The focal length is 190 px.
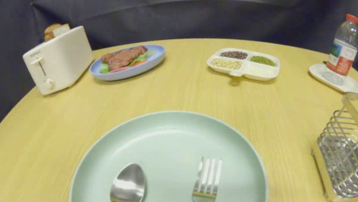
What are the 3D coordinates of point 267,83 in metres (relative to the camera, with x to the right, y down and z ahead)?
(0.171, -0.048, 0.343)

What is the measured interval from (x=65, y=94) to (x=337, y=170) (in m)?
0.562

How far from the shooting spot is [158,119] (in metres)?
0.237

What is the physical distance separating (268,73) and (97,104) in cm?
35.5

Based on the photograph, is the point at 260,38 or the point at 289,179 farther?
the point at 260,38

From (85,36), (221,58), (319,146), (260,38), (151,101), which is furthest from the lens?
(260,38)

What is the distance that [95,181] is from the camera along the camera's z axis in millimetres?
176

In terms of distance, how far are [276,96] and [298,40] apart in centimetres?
60.7

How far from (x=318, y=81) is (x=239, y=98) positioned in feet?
0.761

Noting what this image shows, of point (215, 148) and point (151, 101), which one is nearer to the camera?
point (215, 148)

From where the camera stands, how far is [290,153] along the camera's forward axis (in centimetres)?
19.2

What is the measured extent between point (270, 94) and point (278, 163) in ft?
0.542

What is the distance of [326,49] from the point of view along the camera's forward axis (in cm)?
65.3

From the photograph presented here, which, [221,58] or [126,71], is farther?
[221,58]

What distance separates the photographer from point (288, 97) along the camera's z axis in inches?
11.65

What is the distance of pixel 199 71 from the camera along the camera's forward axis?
415 mm

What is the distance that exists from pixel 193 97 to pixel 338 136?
234 mm

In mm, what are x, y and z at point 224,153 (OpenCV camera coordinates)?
(52, 67, 197)

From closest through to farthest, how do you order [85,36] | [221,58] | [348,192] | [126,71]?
[348,192]
[126,71]
[221,58]
[85,36]

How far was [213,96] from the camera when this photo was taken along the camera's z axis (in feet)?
1.035

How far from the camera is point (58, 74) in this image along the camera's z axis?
15.74 inches

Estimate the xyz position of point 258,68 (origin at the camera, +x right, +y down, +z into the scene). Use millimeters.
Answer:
(170, -91, 381)

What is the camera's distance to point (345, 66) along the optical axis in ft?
0.966
